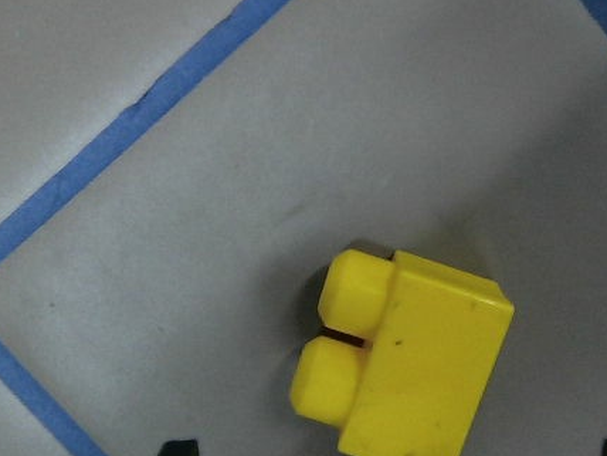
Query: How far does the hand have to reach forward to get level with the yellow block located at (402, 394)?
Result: 0.043 m
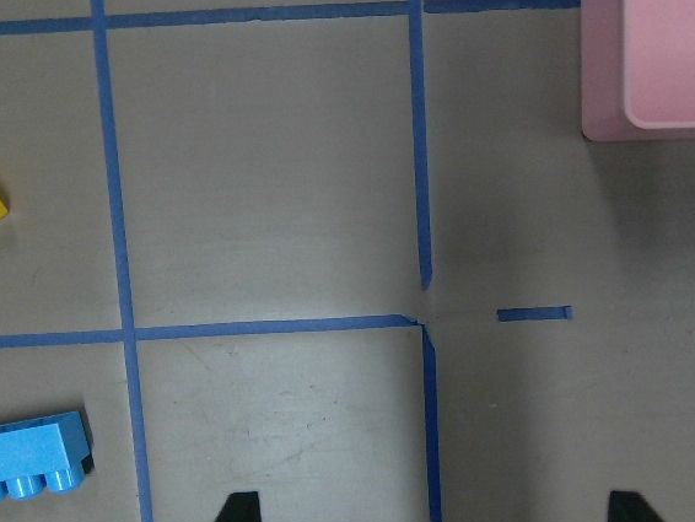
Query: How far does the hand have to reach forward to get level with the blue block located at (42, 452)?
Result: 0.264 m
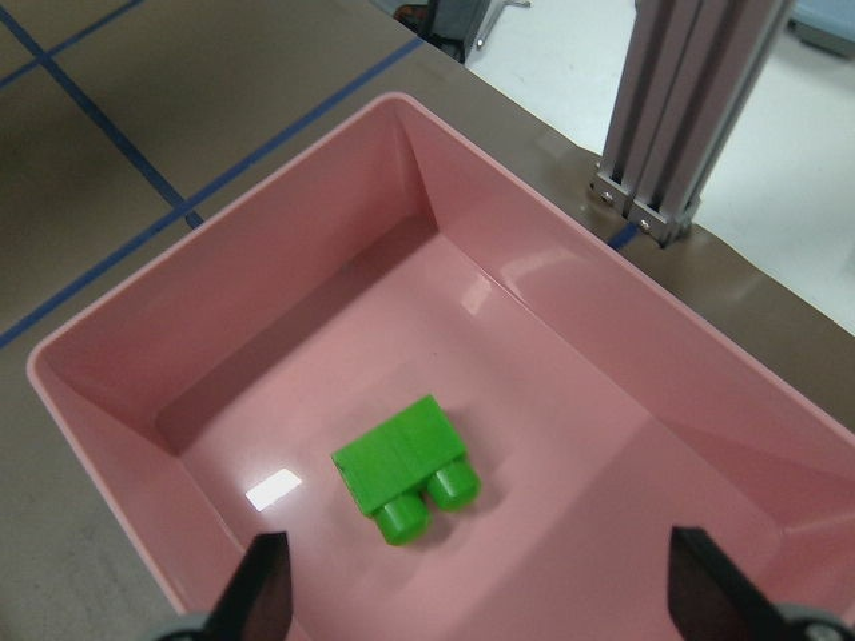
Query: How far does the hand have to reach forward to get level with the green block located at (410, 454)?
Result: 0.160 m
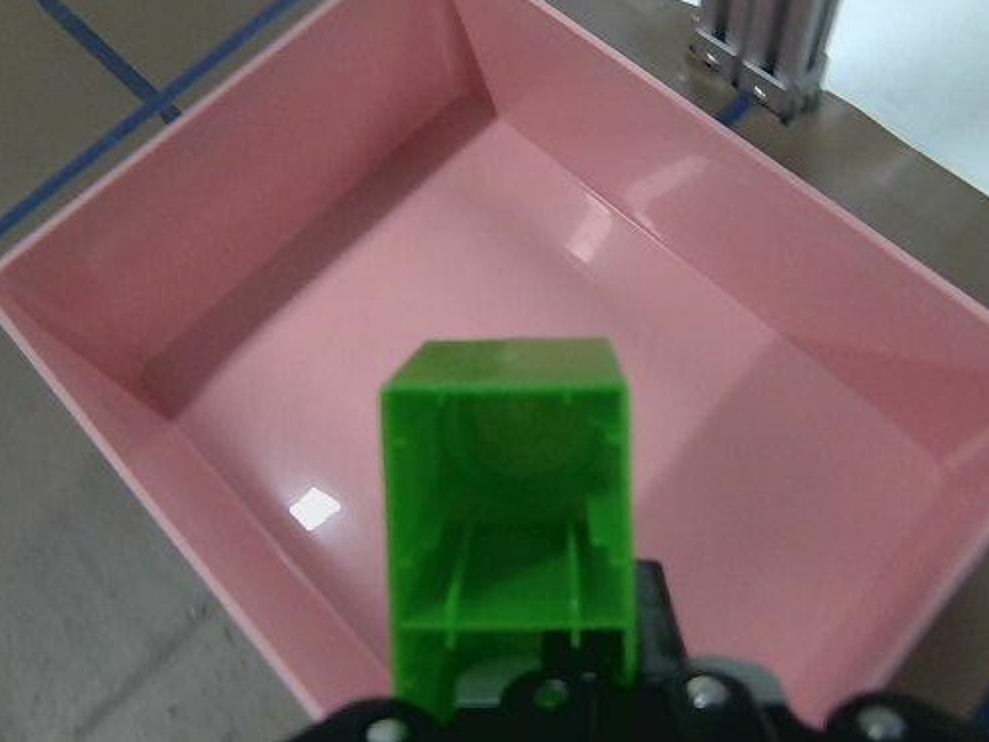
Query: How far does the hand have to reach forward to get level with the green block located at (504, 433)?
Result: 0.008 m
